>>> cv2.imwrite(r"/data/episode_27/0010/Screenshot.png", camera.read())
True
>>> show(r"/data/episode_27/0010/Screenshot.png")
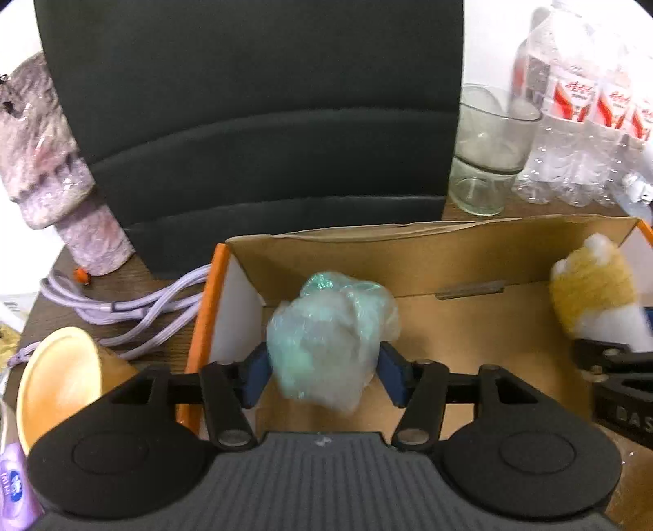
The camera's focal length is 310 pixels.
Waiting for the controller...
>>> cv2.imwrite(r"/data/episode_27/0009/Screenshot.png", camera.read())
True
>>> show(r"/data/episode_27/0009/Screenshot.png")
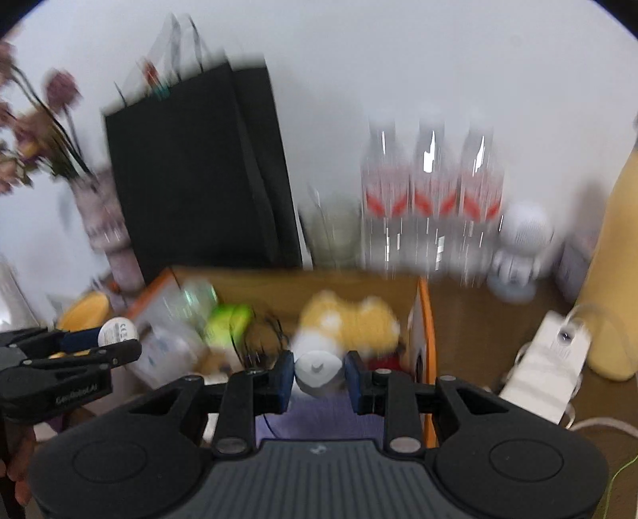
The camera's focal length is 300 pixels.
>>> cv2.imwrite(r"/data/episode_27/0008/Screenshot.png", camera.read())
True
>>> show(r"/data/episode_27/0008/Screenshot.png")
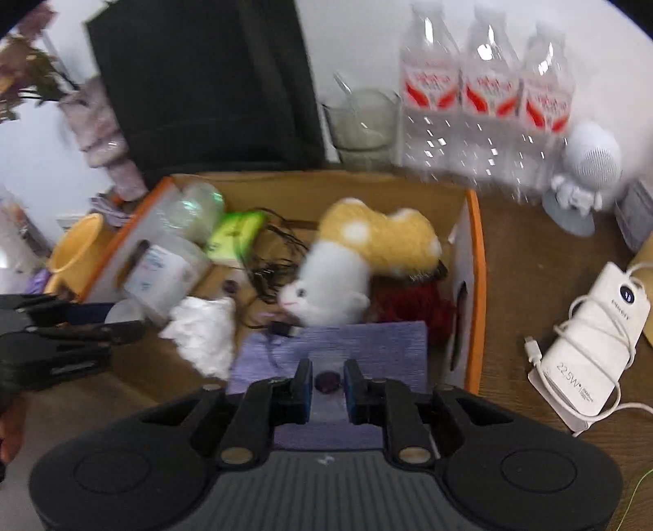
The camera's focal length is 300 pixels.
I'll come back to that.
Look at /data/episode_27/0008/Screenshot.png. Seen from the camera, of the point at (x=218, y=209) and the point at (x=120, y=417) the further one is the point at (x=218, y=209).
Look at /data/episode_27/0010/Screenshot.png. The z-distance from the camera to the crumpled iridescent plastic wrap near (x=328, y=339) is 4.8 inches.
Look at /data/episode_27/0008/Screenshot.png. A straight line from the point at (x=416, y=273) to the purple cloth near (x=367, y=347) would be 2.9 inches long.
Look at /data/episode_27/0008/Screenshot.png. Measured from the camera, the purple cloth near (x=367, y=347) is 7.8 inches away.
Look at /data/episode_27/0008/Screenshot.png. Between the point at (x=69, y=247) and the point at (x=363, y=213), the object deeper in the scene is the point at (x=69, y=247).
